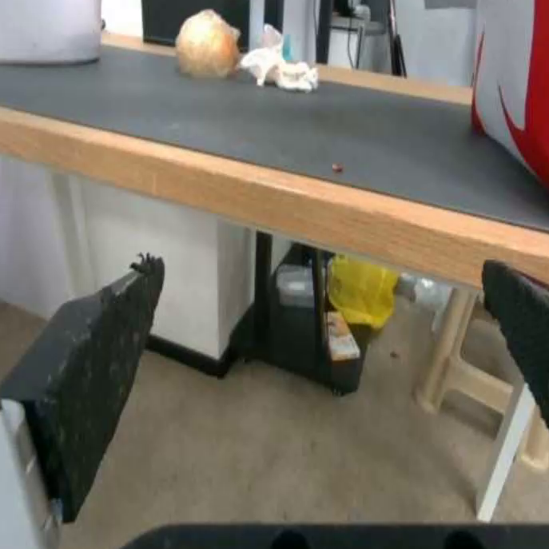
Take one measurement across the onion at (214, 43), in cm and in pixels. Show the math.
True size ≈ 8.4 cm
Opposite edges: (176, 43), (236, 43)
Size in pixels = 236 − 176 = 60 px
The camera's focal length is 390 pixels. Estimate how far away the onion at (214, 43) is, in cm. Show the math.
Distance = focal length × true size ÷ size in pixels = 390 × 8.4 ÷ 60 = 54.6 cm
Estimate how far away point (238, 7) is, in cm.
84.8
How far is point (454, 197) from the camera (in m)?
0.26
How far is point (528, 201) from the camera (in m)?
0.26
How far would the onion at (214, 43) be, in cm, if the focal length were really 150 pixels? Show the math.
Distance = focal length × true size ÷ size in pixels = 150 × 8.4 ÷ 60 = 21.0 cm
